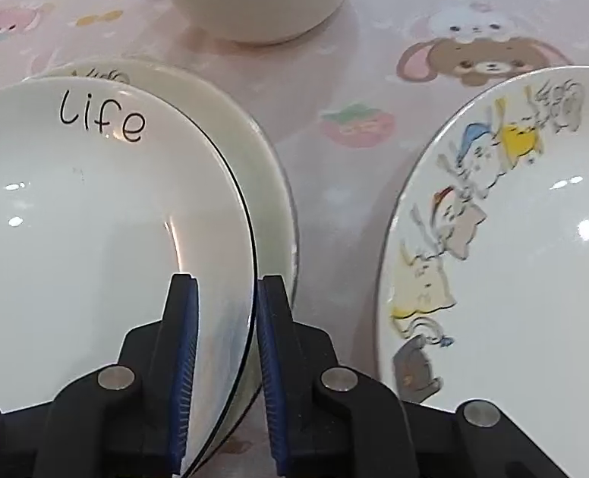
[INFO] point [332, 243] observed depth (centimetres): 17.7
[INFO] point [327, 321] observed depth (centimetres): 16.4
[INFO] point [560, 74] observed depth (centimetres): 16.2
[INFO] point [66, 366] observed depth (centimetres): 15.3
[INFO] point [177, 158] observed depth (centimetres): 16.1
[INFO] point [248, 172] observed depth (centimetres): 15.7
